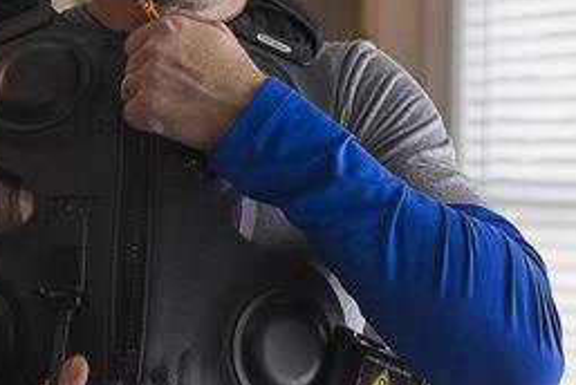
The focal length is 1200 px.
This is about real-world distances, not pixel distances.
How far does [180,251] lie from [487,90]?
238cm

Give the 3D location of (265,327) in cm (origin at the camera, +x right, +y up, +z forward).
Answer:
(-2, -11, 102)

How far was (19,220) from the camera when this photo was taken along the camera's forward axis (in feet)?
3.32

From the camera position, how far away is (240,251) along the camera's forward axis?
3.34 ft

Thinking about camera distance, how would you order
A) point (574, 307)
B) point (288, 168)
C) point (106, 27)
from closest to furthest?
point (288, 168) → point (106, 27) → point (574, 307)

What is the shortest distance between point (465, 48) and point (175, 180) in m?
2.40

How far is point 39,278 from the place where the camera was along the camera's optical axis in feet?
3.18

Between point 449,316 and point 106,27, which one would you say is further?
point 106,27

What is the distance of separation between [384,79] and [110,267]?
0.32m

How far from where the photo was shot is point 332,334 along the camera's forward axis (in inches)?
41.5

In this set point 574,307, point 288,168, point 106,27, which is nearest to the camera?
point 288,168

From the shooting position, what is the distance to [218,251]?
3.31 ft

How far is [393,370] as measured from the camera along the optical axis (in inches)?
41.3

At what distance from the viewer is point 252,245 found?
1.02m

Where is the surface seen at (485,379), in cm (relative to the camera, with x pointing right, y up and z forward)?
(15, -14, 96)

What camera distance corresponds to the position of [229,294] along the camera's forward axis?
3.30ft

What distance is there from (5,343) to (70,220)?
0.11 meters

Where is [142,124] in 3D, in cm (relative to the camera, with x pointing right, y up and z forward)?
(-12, 5, 95)

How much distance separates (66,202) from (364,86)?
31 centimetres

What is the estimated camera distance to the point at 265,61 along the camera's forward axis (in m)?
1.07

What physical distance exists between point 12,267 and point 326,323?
10.8 inches

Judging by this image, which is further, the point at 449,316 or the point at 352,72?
the point at 352,72
